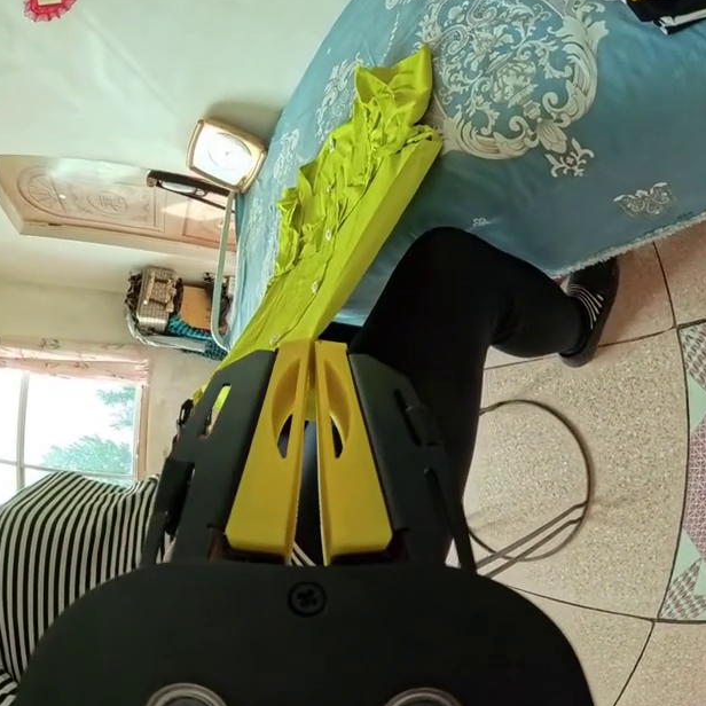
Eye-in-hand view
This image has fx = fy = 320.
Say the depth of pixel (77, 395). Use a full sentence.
In this image, the depth of pixel (77, 395) is roughly 3.23 m.
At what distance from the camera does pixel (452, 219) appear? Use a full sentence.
Along the camera's viewing axis, pixel (452, 219) is 0.51 m out.
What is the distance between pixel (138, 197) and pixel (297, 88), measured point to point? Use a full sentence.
The distance of pixel (138, 197) from pixel (297, 88) is about 1.75 m.
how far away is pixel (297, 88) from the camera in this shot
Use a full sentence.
In camera coordinates, pixel (297, 88) has a depth of 1.25 m.
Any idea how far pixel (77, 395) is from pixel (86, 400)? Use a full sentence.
A string stretched from pixel (77, 395) to pixel (86, 400) would measure 0.15 m.
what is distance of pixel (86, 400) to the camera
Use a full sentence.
The image puts pixel (86, 400) at a depth of 3.28 m.
